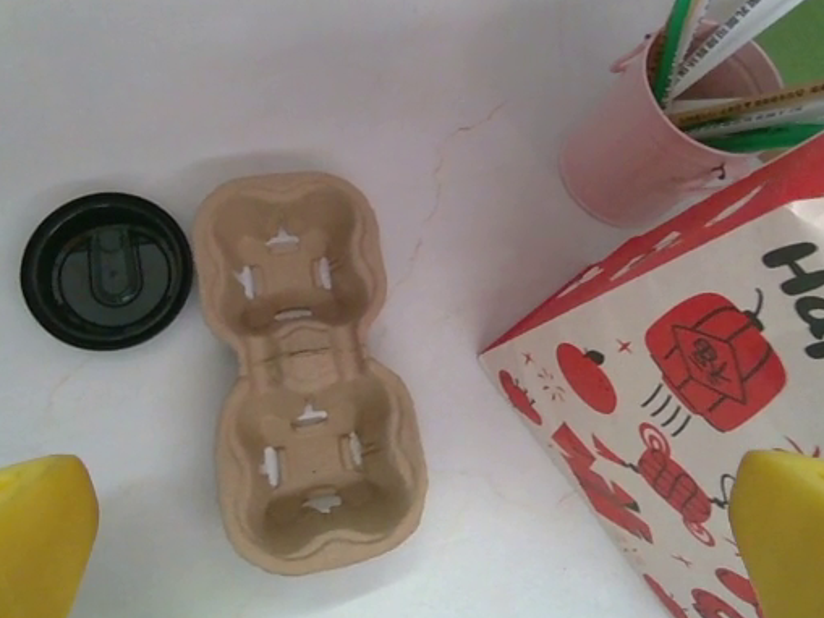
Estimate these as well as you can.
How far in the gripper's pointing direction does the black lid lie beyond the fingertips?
Approx. 10.1 inches.
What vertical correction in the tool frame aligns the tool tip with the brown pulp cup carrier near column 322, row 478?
Go 7.9 inches down.
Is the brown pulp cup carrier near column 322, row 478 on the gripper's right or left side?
I'm going with left.
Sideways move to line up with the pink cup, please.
I'd say 5.5 inches to the right.
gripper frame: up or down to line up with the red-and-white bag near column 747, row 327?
It's down in the gripper's frame.
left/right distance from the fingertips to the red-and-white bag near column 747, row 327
From here, 4.2 inches to the right.
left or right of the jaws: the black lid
Easy: left.
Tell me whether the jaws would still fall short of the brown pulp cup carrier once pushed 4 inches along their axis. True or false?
true
